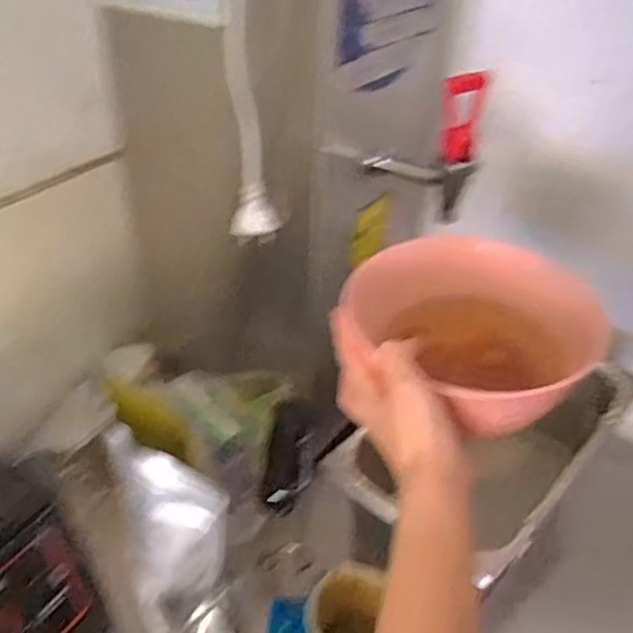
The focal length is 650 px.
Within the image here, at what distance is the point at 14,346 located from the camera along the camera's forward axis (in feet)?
2.237

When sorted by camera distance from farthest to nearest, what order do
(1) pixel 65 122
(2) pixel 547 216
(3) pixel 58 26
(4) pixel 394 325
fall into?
(2) pixel 547 216 > (1) pixel 65 122 > (3) pixel 58 26 > (4) pixel 394 325

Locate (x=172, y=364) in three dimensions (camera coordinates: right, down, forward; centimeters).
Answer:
(-17.7, 6.0, 78.4)

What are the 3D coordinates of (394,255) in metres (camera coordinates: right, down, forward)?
(0.058, -0.045, 0.484)

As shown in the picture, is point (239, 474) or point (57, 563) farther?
point (239, 474)

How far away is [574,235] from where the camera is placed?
726 mm

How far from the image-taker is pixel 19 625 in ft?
1.585

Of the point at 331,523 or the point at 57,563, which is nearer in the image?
the point at 57,563

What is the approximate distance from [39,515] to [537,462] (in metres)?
0.495

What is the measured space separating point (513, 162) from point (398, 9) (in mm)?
258

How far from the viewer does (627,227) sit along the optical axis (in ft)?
2.310

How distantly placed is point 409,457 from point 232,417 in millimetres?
329

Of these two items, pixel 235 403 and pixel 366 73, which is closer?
pixel 366 73

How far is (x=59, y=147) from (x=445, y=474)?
51.1cm

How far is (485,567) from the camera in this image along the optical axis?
500 mm

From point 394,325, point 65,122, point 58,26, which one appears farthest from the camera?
point 65,122

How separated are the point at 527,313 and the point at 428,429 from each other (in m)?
0.190

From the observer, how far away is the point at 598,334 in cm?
48.7

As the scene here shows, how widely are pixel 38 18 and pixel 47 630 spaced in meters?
0.513

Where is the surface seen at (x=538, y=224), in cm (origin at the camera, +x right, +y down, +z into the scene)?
(24.5, -10.1, 72.6)

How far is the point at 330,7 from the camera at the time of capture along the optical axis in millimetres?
451

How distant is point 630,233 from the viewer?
70.9cm

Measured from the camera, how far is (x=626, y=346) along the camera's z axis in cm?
75.3
